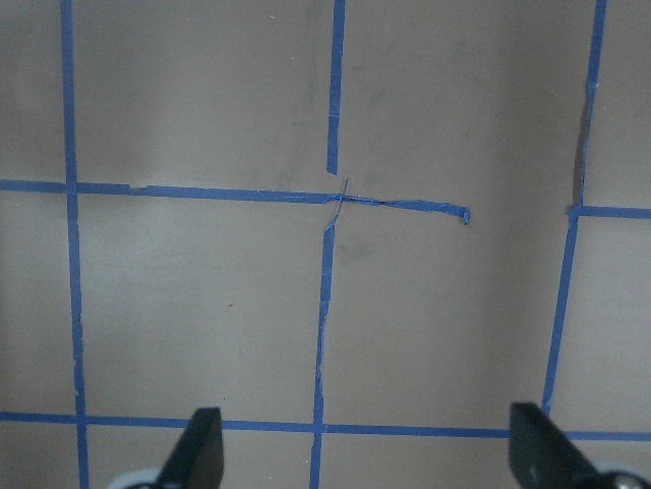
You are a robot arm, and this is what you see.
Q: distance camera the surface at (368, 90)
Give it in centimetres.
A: ~43.4 cm.
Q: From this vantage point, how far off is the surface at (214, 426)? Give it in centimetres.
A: ~13.5 cm.
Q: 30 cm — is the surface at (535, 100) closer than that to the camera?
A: Nope.
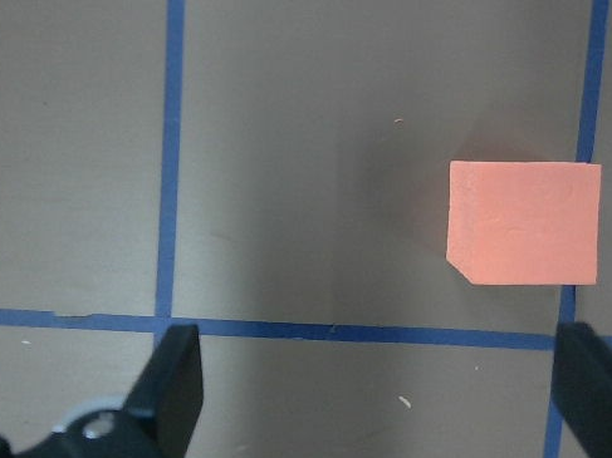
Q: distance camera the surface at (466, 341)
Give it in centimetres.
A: ~35.5 cm.
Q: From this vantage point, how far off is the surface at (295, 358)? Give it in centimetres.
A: ~36.0 cm.
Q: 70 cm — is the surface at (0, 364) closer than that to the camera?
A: Yep.
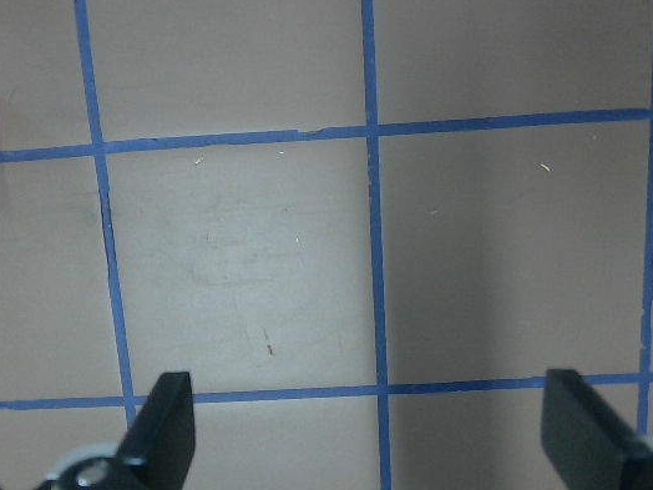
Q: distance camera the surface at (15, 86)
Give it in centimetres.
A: ~49.9 cm.
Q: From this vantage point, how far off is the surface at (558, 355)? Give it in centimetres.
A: ~53.5 cm.
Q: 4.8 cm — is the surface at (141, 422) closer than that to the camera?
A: Nope.
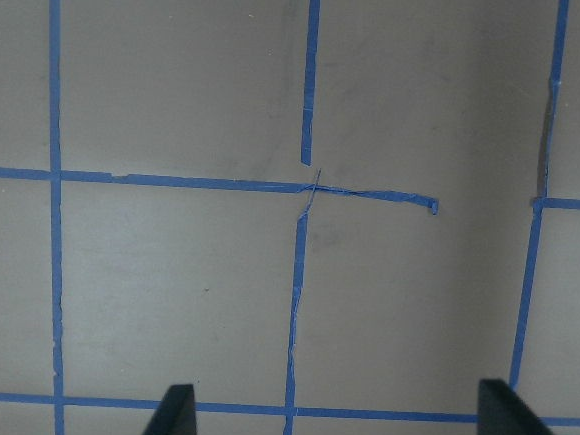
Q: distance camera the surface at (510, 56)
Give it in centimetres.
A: ~44.4 cm.
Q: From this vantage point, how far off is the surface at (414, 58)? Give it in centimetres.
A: ~44.4 cm.
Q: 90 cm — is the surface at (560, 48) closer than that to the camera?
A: Yep.
